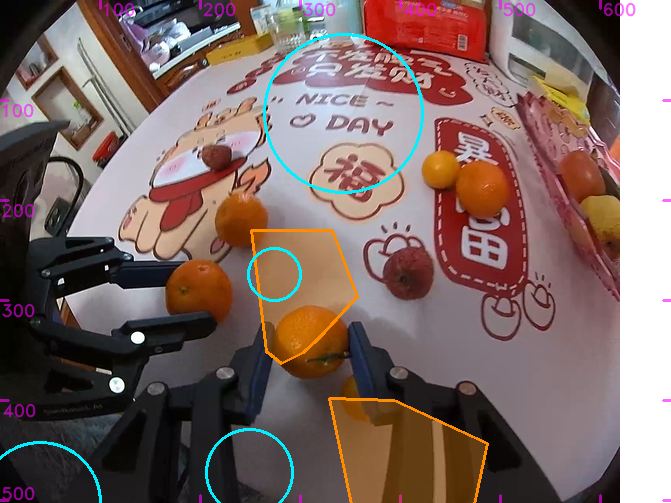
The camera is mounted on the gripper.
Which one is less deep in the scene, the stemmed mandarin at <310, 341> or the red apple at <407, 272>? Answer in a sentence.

That's the stemmed mandarin.

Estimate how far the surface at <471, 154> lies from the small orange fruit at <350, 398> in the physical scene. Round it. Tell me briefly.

About 24 cm apart.

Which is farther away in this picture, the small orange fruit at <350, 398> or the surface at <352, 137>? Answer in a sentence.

The surface at <352, 137> is further away.

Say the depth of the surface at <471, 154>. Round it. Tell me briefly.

Estimated at 18 cm.

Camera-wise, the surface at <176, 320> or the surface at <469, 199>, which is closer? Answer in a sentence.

I'd say the surface at <176, 320>.

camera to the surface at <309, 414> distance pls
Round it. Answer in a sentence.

The camera is 13 cm from the surface at <309, 414>.

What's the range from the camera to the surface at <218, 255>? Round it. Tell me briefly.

Looks like 18 cm.

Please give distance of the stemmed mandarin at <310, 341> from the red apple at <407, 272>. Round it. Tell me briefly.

Close to 6 cm.

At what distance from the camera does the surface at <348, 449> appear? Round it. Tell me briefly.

11 cm, roughly.

